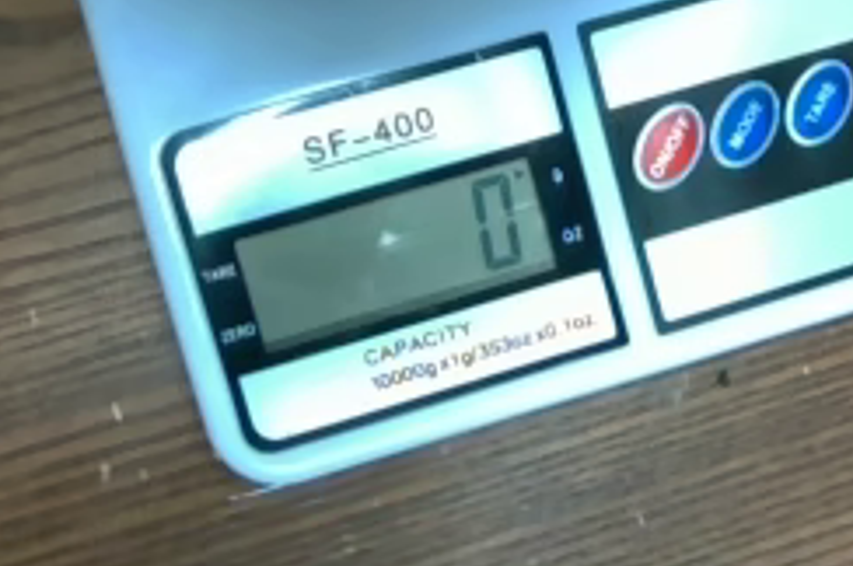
Take the TARE button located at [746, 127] as the reference point: in the frame, is the display up or down from it?
(A) up
(B) down
(B)

which way should the TARE button move sideways to be horizontally centered in the image? pick one please.
(A) right
(B) left
(B)

Moving the TARE button horizontally to reach the display: right or left?
(A) right
(B) left
(B)

Which horizontal direction in the frame leads the TARE button to the white scale located at [543, 162]?
(A) right
(B) left
(B)

Is the display too broad to fit between fingers with a 0.03 metres opening?
(A) No
(B) Yes
(A)

